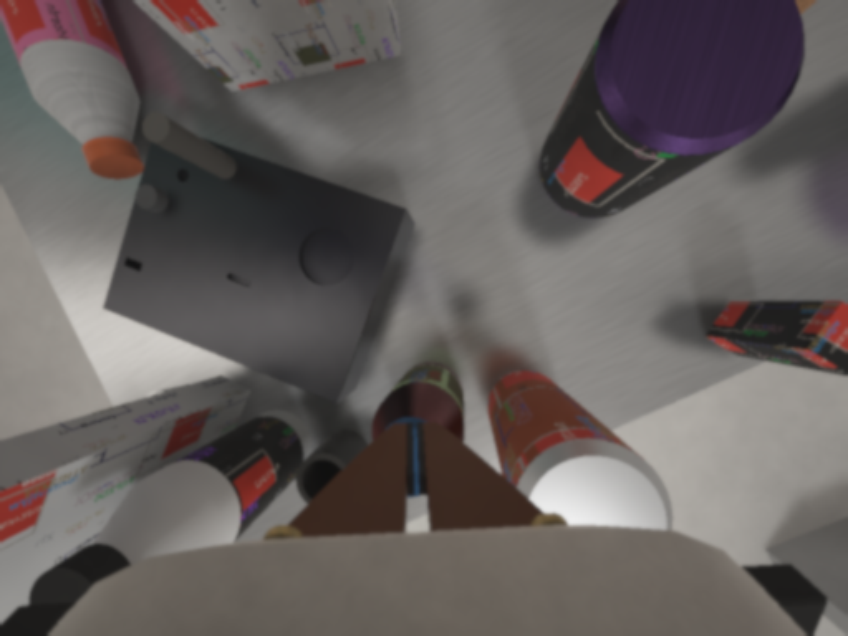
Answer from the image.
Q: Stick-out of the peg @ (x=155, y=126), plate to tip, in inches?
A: 2.0in.
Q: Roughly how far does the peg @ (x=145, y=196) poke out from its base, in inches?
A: 0.3in.
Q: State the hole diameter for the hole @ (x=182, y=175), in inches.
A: 0.3in.
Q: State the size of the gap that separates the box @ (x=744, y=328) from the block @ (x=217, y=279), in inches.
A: 8.3in.
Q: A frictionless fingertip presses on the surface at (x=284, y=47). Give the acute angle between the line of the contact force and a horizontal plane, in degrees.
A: 0 degrees.
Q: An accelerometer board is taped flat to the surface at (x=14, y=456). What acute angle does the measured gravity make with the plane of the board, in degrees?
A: 0 degrees.
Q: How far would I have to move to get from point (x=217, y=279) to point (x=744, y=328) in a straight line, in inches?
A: 12.8in.
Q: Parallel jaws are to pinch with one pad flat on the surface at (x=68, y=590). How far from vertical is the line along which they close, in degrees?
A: 0 degrees.
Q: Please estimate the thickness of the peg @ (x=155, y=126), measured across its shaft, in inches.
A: 0.6in.
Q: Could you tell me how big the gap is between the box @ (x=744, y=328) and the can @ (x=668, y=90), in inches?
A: 3.6in.
